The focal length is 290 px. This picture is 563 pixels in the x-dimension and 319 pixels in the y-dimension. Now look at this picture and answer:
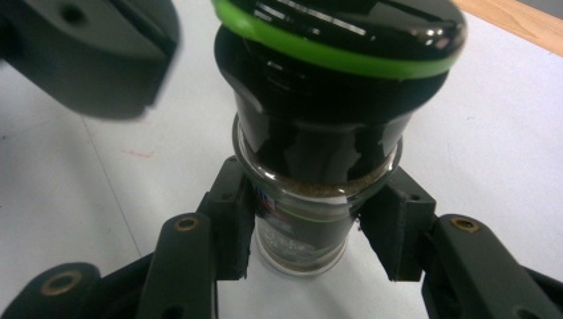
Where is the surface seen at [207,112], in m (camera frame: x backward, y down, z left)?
(-0.181, -0.029, 0.046)

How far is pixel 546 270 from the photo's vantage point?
0.125m

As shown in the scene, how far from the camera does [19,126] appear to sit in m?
0.175

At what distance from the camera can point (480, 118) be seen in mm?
175

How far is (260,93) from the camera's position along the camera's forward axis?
1.71 inches

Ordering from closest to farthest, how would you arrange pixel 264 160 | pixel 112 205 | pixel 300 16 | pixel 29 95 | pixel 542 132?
pixel 300 16
pixel 264 160
pixel 112 205
pixel 542 132
pixel 29 95

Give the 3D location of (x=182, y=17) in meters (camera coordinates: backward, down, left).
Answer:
(-0.240, -0.118, 0.082)

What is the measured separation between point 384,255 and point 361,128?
0.162ft

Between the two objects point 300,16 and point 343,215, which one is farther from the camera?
point 343,215

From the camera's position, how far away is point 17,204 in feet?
0.480

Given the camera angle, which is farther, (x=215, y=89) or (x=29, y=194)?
(x=215, y=89)

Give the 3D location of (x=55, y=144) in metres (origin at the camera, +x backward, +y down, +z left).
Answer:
(-0.167, -0.009, 0.132)

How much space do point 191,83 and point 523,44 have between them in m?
0.243

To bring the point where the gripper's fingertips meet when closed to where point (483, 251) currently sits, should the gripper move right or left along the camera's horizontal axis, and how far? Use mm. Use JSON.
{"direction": "right", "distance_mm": 31}

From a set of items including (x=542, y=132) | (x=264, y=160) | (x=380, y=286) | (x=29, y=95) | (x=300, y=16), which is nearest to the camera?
(x=300, y=16)

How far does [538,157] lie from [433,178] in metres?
0.063

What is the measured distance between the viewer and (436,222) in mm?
68

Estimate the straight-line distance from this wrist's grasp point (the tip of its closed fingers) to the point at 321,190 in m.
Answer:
0.055

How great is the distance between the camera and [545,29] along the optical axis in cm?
25.8

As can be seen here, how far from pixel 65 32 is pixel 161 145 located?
13.4 cm

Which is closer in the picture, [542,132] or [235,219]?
[235,219]

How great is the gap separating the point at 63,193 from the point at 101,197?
0.021 metres

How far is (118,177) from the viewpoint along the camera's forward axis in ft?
0.507

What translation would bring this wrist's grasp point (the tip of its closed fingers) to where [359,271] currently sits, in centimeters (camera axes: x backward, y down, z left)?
(-1.5, 4.3, -2.6)

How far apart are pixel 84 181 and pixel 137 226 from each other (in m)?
0.044

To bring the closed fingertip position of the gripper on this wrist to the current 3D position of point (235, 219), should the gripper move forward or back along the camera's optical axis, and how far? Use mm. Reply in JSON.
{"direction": "back", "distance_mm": 44}

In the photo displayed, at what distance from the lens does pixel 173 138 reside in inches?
6.66
